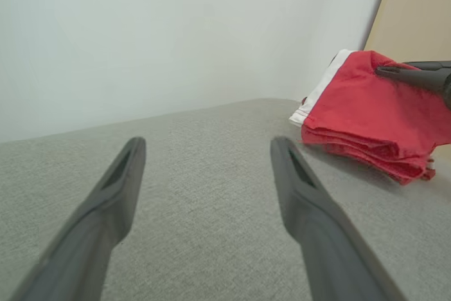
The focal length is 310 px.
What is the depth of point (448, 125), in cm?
32.2
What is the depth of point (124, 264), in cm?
16.8
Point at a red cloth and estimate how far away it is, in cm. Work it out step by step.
Location: (379, 120)
Edges: (327, 86), (430, 156)
Apparent span = sqrt((430 - 327)**2 + (156 - 86)**2) = 125 px
True span ~ 13.2 cm
Depth = focal length * true span / apparent span = 310 * 13.2 / 125 = 32.7 cm
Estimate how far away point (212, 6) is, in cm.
57.6
